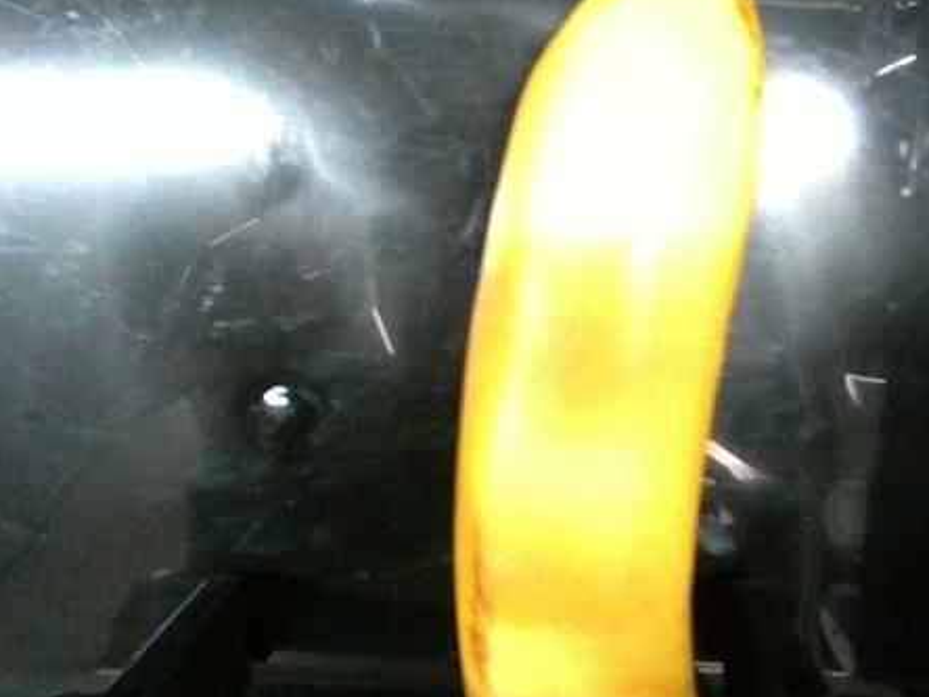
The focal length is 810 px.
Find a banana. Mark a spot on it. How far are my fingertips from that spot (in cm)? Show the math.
Where the fingertips would meet: at (487, 631), depth ≈ 16.4 cm
Banana: at (626, 181), depth ≈ 10.4 cm
Ahead = object depth - fingertip depth = 10.4 - 16.4 = -6.0 cm
Right of the fingertips ≈ 2.2 cm
Down from the fingertips ≈ -8.1 cm
Total distance = sqrt(ahead^2 + right^2 + down^2) = sqrt((-6.0)^2 + 2.2^2 + (-8.1)^2) = 10.3 cm
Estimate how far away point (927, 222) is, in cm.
13.9
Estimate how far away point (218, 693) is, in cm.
13.7
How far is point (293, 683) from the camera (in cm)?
14.9
